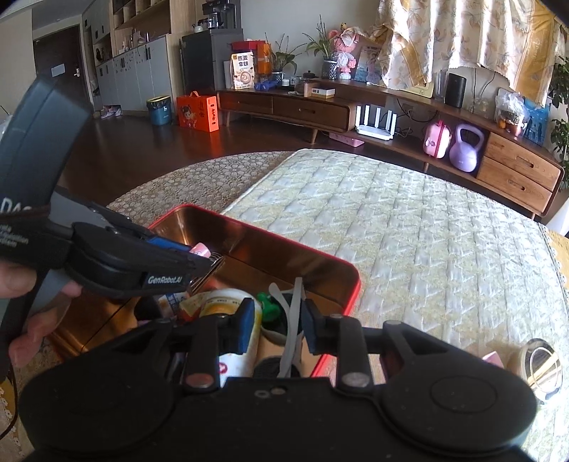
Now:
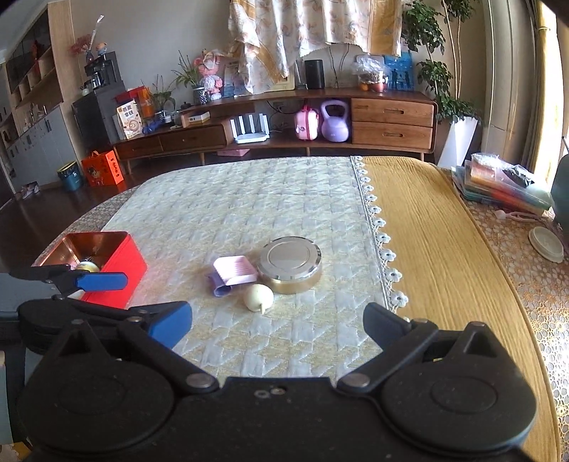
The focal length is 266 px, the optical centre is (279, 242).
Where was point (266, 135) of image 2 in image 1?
[389, 135]
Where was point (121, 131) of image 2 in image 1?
[230, 79]
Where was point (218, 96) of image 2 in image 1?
[347, 76]
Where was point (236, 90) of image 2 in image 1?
[369, 77]
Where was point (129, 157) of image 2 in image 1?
[232, 109]
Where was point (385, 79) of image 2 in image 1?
[523, 124]
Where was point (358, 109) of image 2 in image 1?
[493, 145]
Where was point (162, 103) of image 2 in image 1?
[282, 64]
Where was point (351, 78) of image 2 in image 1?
[489, 108]
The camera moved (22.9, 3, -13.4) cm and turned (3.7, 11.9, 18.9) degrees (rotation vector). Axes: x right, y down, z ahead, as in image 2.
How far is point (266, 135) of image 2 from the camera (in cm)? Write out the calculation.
In image 1: (389, 135)
Lens distortion: too large to triangulate
Estimated depth ≈ 173.0 cm
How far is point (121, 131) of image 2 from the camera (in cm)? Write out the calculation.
In image 1: (230, 79)
Lens distortion: too large to triangulate
Estimated depth ≈ 187.0 cm
